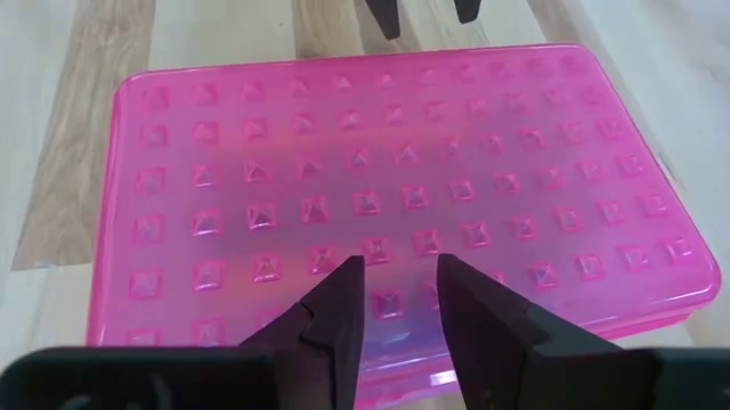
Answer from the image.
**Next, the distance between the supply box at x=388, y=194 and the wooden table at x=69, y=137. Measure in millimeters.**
175 millimeters

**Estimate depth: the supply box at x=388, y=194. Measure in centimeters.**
12.9 centimeters

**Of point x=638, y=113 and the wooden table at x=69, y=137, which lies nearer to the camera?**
the wooden table at x=69, y=137

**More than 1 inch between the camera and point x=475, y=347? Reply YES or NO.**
YES

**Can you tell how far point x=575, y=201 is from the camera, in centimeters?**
13.4 centimeters

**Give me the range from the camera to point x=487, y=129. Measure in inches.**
5.7 inches

